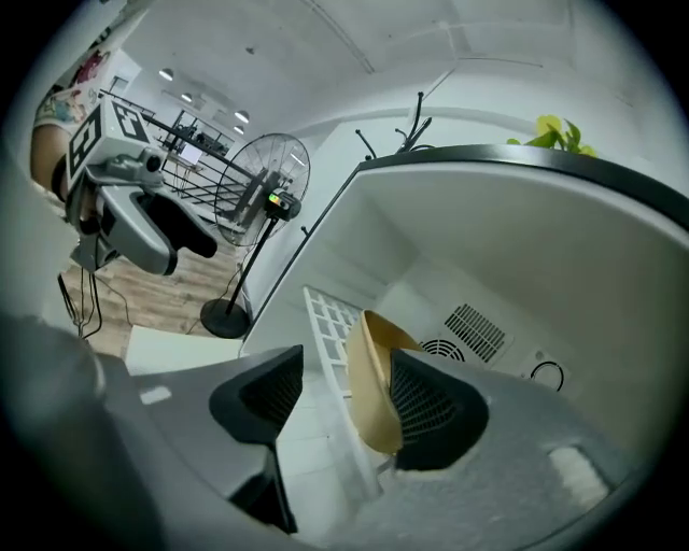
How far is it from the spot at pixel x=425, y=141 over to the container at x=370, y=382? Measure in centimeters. 111.7
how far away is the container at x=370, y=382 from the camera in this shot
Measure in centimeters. 10.8
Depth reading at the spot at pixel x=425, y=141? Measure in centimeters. 72.2
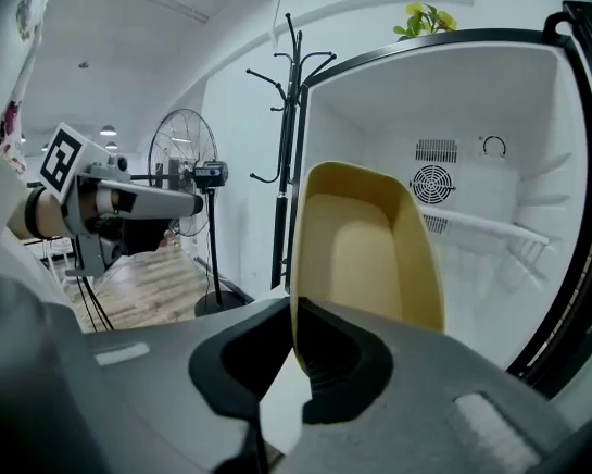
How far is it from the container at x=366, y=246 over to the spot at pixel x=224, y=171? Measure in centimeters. 94.5
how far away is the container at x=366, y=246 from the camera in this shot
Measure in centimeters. 15.5
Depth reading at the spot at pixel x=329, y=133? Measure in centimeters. 28.8
